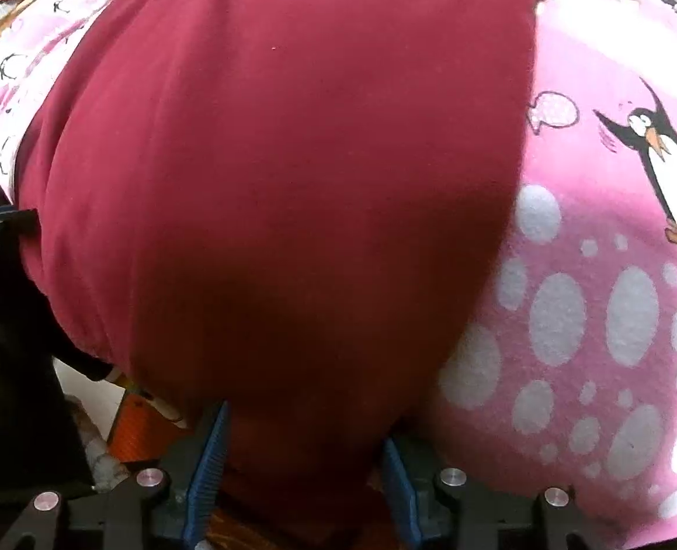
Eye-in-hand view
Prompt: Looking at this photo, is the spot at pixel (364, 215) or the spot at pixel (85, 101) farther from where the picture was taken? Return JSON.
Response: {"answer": "spot at pixel (85, 101)"}

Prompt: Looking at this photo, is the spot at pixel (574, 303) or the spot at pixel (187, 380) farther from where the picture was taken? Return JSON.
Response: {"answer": "spot at pixel (187, 380)"}

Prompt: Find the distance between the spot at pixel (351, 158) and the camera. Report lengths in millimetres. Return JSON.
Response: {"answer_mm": 101}

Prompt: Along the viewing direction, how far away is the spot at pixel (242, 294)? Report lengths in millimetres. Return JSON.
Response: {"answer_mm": 107}

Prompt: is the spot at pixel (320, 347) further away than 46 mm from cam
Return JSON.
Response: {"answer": true}

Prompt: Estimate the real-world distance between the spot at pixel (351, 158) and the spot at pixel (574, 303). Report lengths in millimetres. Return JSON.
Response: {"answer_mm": 72}

